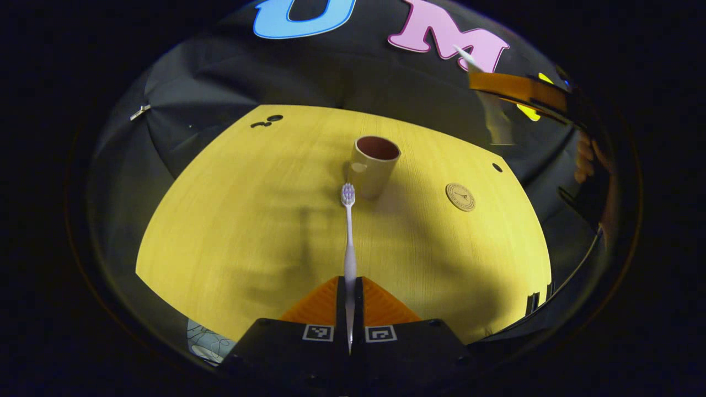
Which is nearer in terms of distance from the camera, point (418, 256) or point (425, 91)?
point (418, 256)

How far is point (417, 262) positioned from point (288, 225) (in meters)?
0.215

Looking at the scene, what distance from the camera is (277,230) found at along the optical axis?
0.251 metres

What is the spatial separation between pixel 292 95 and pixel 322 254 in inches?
22.62

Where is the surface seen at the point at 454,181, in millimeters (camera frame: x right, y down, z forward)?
(267, -65, 403)

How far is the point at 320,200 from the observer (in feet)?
0.982

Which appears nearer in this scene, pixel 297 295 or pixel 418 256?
pixel 297 295

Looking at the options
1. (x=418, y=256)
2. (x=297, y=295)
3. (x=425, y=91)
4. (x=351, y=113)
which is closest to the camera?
(x=297, y=295)

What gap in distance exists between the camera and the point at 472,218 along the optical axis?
338 mm

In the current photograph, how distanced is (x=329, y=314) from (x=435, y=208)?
31.7cm

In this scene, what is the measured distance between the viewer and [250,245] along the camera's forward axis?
22.8 centimetres

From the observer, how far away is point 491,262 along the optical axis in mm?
273

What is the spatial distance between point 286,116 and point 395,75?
0.361 meters

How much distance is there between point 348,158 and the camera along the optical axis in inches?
14.95

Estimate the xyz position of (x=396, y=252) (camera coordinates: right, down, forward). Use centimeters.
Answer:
(7.0, 8.7, 26.4)

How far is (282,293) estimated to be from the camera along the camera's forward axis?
195mm

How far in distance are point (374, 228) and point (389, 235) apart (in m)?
0.028

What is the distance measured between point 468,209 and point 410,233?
189 millimetres

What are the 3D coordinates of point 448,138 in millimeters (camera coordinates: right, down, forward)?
(362, -279, 555)

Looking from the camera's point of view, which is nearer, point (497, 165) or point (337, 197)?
point (337, 197)

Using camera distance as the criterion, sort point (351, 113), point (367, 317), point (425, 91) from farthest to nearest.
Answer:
point (351, 113), point (425, 91), point (367, 317)

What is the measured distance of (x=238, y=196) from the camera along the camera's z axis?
27.4 cm

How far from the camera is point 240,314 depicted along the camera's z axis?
0.524 feet
